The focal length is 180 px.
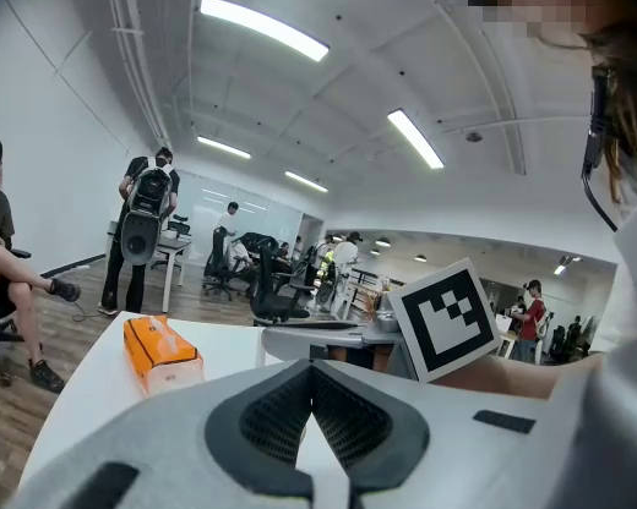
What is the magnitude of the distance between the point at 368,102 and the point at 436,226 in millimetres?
2619

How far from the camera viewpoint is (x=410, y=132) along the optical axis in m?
1.91

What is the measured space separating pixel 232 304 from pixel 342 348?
279.5cm

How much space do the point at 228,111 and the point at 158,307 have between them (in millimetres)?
4063

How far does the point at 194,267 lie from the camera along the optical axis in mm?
3890

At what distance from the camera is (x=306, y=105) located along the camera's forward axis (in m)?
2.92

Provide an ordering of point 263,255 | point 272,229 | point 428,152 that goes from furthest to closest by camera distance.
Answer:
point 272,229 > point 428,152 > point 263,255

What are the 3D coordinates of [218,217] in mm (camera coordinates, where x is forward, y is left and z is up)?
(4409, 2575, 1008)

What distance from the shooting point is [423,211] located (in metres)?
3.72

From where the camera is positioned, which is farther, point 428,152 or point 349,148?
point 349,148

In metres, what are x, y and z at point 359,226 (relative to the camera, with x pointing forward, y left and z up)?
(5.088, -1.139, 0.774)

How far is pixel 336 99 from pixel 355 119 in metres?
0.53

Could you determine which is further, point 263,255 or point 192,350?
point 263,255

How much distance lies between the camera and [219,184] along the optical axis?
433.6 cm

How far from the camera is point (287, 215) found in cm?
541.7

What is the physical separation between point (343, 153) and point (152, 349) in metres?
4.89

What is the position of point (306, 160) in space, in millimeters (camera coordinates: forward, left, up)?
(4866, 303, 2603)

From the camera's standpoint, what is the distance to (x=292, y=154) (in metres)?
4.69

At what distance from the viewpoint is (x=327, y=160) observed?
4.71 metres

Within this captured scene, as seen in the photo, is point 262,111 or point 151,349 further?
point 262,111

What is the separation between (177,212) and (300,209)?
11.260 feet

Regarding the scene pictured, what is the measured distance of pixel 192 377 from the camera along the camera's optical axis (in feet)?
0.65

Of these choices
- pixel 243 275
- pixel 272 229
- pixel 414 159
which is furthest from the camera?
pixel 272 229
